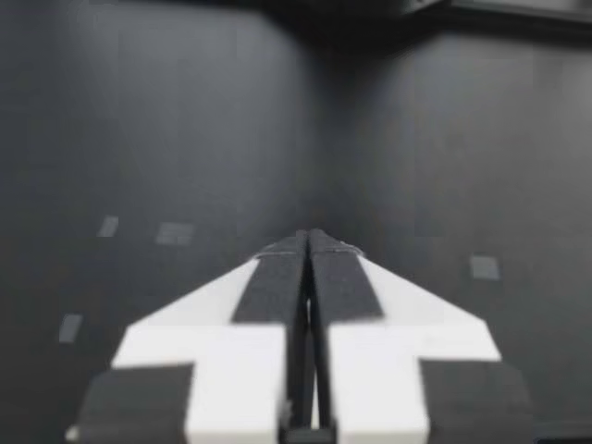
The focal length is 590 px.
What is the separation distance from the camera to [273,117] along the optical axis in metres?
0.50

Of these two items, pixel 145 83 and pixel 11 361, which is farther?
pixel 145 83

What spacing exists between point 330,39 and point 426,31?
10.0 cm

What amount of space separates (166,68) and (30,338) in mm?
275

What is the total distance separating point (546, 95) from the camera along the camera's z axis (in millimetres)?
540

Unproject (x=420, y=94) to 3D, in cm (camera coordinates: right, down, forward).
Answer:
(9.5, -11.1, 52.8)

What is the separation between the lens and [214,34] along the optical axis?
570 millimetres

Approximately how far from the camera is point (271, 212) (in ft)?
1.40

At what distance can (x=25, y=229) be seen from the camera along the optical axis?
1.322 ft

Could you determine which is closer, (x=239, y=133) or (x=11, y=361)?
(x=11, y=361)

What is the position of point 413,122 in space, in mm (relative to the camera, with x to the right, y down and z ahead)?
(84, -82, 502)

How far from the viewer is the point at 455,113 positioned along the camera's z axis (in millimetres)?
515

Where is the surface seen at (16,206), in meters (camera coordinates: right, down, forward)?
(-0.210, -0.009, 0.415)

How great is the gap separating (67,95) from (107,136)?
0.211 feet

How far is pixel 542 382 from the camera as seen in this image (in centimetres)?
35.4

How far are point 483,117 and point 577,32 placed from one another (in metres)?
0.19

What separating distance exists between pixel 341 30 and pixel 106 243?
12.82 inches

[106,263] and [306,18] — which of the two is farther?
[306,18]

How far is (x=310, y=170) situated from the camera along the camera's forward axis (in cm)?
45.7

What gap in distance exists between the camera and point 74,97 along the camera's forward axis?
1.626 ft

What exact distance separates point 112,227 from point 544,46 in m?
0.45
